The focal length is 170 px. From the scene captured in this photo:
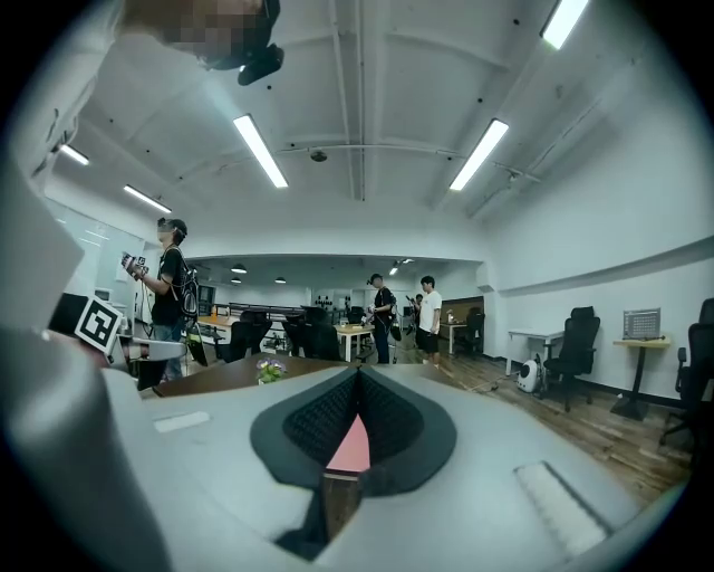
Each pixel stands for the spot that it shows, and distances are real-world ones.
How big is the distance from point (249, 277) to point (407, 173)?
5.22 m

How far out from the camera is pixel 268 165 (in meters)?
1.66

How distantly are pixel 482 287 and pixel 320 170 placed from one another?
378.5 cm

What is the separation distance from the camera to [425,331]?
247.9 cm

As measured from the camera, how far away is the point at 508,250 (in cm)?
245.1

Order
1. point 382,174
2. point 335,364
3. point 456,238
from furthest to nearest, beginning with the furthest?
point 456,238
point 382,174
point 335,364

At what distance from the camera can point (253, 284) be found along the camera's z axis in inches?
189.60

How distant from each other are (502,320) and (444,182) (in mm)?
2792

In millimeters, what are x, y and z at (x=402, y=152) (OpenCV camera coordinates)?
(607, -1897, 2079)

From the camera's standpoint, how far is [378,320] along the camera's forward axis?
2.63 metres

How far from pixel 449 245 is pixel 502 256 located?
1062mm

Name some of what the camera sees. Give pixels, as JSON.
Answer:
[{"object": "mat", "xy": [351, 449]}]

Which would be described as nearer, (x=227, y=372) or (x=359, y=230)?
(x=227, y=372)

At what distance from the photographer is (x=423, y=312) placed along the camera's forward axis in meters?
2.58

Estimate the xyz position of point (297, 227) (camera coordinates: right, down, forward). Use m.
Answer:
(-1.249, -1.080, 3.124)

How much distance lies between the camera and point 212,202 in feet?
10.16

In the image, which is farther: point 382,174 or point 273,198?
point 273,198

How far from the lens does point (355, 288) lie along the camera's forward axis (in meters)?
4.82
